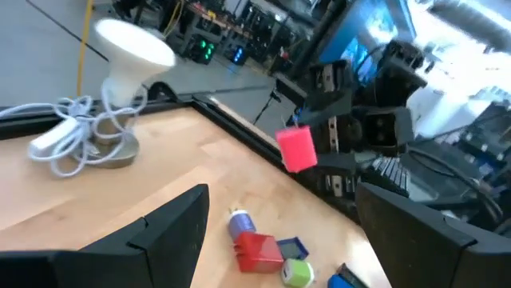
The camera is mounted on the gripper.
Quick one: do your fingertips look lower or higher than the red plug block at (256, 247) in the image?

higher

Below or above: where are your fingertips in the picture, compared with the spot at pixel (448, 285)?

above

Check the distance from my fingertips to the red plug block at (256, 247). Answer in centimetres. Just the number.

25.4

